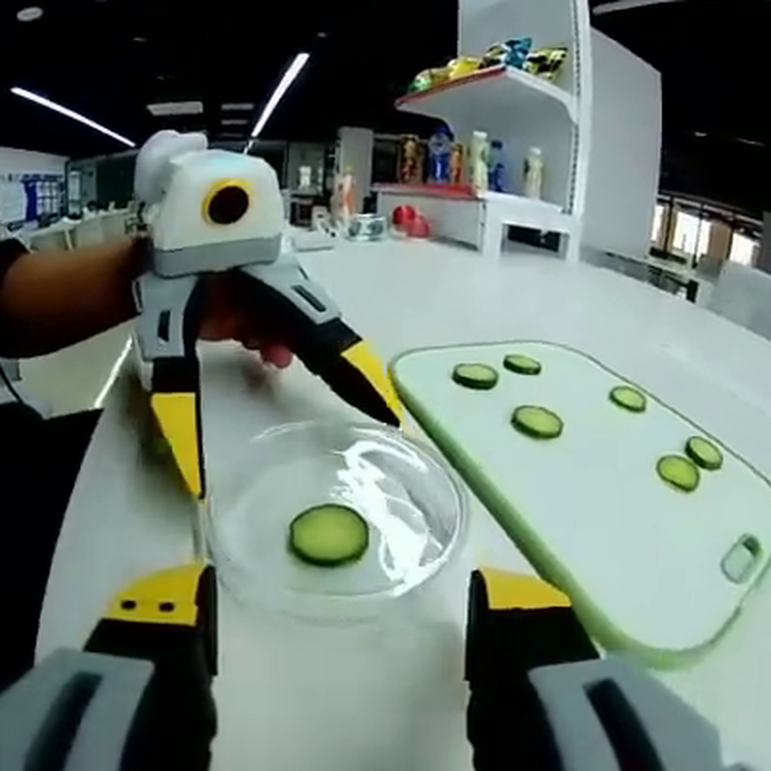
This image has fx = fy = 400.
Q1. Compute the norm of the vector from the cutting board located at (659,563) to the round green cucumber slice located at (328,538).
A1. about 14.8 centimetres

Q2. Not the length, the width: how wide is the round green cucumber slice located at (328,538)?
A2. about 3.1 centimetres

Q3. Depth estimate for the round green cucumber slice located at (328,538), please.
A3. about 14.9 centimetres

